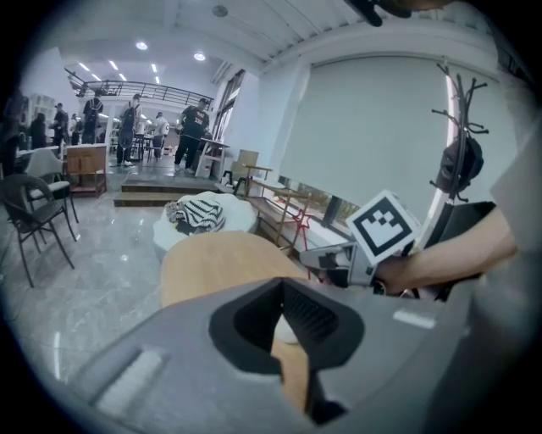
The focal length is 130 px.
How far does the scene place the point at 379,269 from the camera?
0.401 ft

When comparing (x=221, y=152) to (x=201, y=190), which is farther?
(x=221, y=152)

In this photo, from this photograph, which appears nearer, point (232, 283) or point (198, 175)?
point (232, 283)

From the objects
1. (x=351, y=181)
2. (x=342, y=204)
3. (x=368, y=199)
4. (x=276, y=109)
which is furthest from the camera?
(x=276, y=109)

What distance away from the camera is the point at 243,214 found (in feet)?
3.547

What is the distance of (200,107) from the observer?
75.86 inches

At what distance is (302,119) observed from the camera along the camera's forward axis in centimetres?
142.0

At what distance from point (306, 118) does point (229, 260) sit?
69.47 inches

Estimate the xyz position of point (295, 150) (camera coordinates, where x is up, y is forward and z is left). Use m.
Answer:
(0.807, 1.532, -0.262)

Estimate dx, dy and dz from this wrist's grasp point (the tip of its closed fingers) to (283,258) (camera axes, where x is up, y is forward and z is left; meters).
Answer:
(-0.156, 0.455, -0.027)

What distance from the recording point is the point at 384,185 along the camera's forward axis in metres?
0.854

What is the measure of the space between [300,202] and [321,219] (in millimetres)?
660

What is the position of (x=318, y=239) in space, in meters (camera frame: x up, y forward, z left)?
(-0.236, 1.108, -0.390)

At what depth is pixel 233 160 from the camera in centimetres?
235.4

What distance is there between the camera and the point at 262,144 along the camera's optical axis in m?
1.718

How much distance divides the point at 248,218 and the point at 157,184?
1.691 metres

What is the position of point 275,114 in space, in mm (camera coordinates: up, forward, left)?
(1374, 1506, -1)

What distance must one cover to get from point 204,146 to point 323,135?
228.0 centimetres

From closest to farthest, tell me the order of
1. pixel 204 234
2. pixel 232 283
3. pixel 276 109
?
pixel 232 283
pixel 204 234
pixel 276 109

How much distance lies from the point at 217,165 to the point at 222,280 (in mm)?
2615

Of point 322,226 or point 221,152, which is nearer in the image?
point 322,226

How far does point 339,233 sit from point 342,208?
0.954 ft

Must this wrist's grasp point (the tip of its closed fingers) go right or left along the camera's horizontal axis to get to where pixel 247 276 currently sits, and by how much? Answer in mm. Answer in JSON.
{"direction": "left", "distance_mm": 105}

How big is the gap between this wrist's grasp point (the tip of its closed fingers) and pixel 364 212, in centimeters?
11.4

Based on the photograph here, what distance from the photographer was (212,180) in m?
2.315

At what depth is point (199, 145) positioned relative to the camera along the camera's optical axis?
2208 millimetres

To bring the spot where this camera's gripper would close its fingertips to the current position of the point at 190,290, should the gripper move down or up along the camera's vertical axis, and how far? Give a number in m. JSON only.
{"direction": "down", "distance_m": 0.167}
